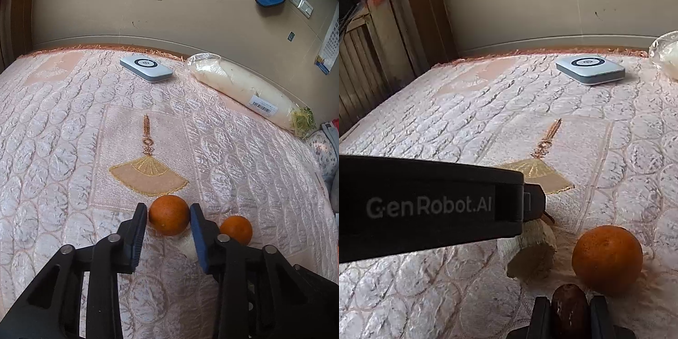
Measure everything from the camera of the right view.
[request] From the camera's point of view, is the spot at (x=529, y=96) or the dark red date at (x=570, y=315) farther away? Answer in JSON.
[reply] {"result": "spot at (x=529, y=96)"}
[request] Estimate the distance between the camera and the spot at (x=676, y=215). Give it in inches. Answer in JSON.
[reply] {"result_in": 5.5}
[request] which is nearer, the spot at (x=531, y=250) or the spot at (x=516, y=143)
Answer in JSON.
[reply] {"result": "spot at (x=531, y=250)"}
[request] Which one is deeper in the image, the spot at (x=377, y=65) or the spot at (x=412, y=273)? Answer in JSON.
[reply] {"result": "spot at (x=377, y=65)"}
